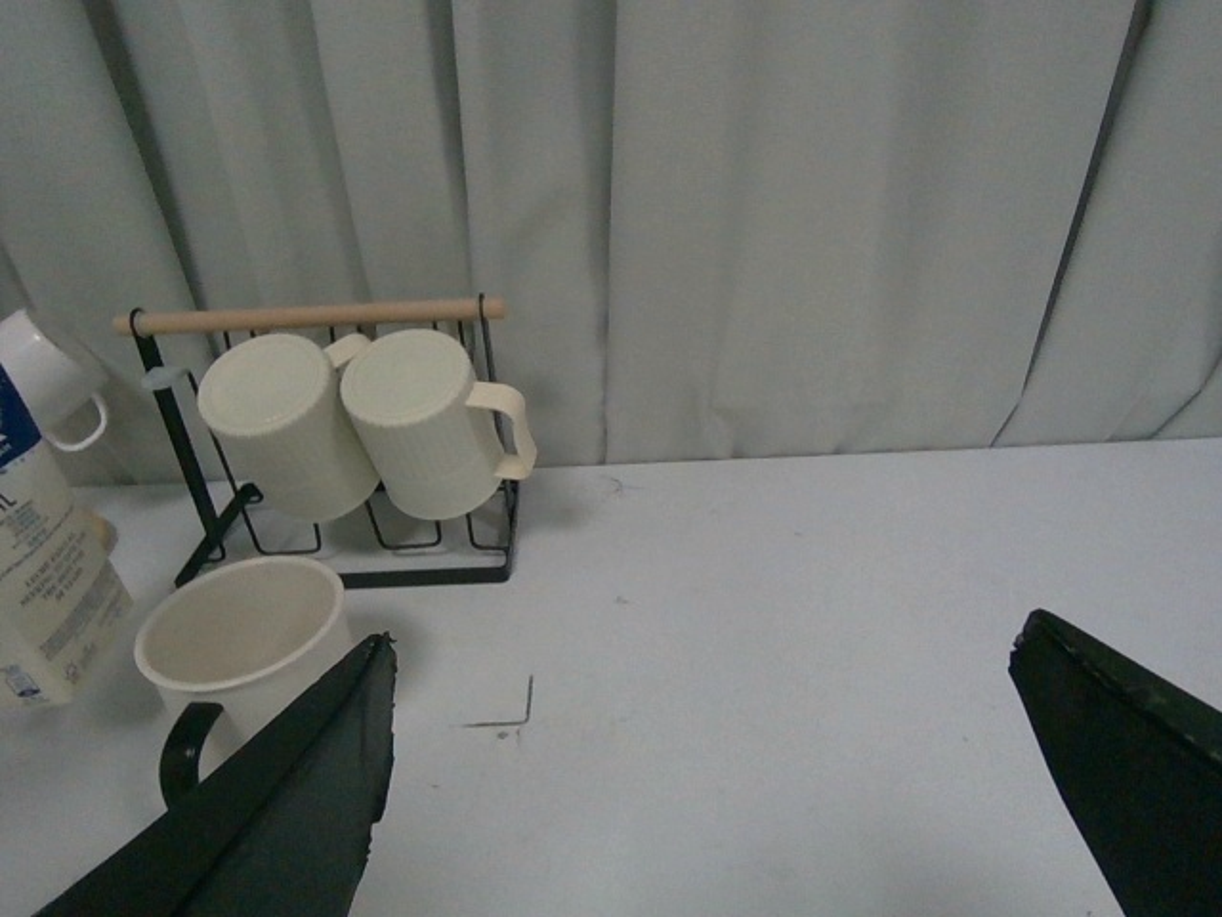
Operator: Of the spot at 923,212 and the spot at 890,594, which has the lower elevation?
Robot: The spot at 890,594
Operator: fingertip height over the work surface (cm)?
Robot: 25.9 cm
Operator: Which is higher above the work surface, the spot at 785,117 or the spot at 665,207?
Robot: The spot at 785,117
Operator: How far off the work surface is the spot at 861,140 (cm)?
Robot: 25.5 cm
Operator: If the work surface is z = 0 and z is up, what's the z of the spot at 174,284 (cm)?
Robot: 17.6 cm
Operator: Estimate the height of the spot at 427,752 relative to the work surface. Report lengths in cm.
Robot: 0.0 cm
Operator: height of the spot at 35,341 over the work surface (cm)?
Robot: 16.4 cm
